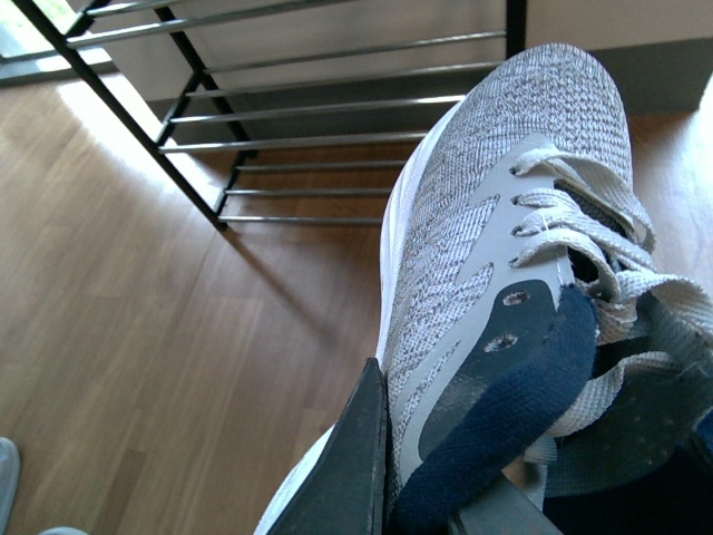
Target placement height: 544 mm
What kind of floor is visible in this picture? A brown wood-look floor
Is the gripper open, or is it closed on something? It appears to be closed on a shoe.
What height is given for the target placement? 544 mm
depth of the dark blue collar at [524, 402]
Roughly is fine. 59 mm
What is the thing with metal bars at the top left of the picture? It is a rack with a black frame and silver metal bars.
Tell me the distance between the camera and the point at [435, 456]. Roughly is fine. 63 mm
